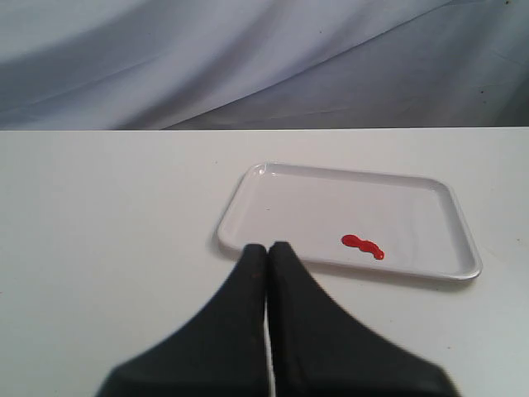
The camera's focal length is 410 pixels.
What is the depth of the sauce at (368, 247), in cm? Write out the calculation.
Real span ≈ 4.7 cm
Opposite edges: (343, 236), (385, 255)
Apparent span = sqrt((385 - 343)^2 + (255 - 236)^2) = 46 px
Distance from the camera = focal length * real span / apparent span = 410 * 4.7 / 46 = 41.9 cm
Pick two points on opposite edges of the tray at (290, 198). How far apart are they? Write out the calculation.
Real span ≈ 26.8 cm
Opposite edges: (229, 201), (469, 233)
Apparent span = sqrt((469 - 229)^2 + (233 - 201)^2) = 242 px
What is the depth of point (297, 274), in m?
0.102
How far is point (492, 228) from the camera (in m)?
0.455
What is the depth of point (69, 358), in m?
0.321
